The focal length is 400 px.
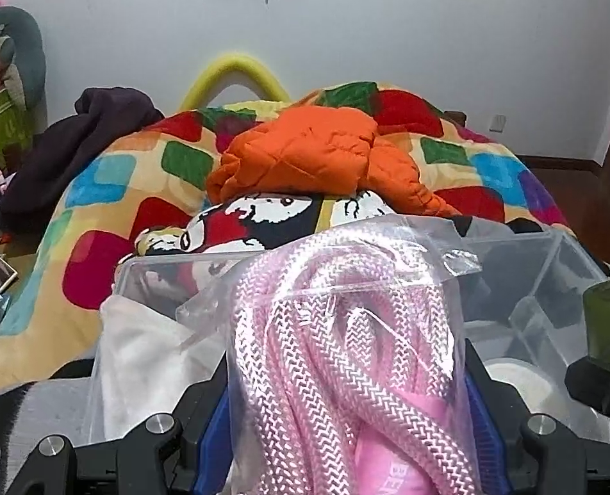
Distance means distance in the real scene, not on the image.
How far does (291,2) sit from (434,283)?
62.91 inches

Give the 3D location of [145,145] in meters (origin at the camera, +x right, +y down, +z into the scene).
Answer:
(-0.320, -0.198, 0.717)

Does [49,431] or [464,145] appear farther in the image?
[464,145]

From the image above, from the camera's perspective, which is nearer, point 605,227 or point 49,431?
point 49,431

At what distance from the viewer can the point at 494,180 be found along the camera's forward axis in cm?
64.2

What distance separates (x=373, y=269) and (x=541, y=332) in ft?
0.589

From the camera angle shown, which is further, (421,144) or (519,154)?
(519,154)

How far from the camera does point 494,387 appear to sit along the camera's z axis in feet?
0.275

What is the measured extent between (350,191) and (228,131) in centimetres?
53.4

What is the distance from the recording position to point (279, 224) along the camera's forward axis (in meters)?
0.365

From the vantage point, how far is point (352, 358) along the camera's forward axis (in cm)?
9.8

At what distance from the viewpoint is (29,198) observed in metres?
0.662

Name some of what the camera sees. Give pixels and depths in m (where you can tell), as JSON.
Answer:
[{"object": "clear plastic bin", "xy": [544, 257]}, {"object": "orange jacket", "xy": [314, 155], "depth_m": 0.379}, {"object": "patchwork quilt", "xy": [109, 193], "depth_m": 0.619}]

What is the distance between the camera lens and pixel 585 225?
59.81 inches

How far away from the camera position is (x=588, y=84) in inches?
65.21

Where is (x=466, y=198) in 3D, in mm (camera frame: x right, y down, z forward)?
(258, -80, 593)

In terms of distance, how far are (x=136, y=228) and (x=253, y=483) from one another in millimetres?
579

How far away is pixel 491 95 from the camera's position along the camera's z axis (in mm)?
1697
